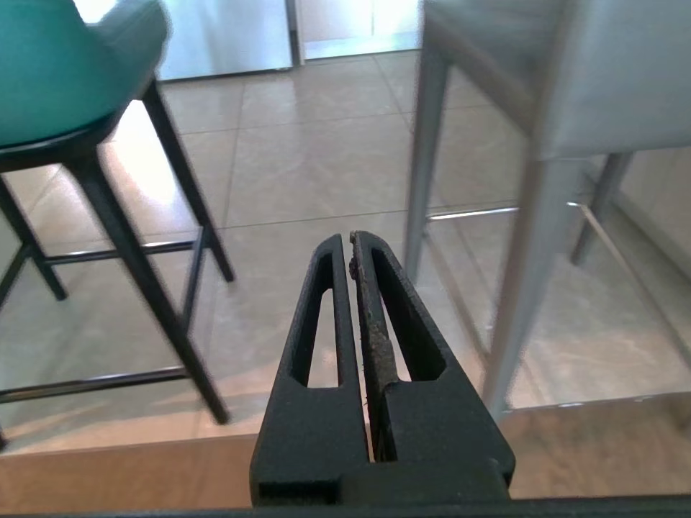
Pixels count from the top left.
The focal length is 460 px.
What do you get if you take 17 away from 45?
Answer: Taking 17 away from 45 leaves 28.
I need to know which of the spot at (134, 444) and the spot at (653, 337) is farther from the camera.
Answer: the spot at (653, 337)
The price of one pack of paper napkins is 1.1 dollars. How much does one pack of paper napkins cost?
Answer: 1.1 dollars
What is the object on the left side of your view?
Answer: a stool with a green seat
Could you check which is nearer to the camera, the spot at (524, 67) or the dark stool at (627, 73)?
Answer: the dark stool at (627, 73)
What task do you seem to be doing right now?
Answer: No clear task is under way, as my gripper is closed and empty above the floor.
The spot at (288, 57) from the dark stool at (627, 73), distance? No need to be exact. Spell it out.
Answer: one thousand eight hundred eighty-one millimetres
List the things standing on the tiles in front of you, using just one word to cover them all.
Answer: Seats
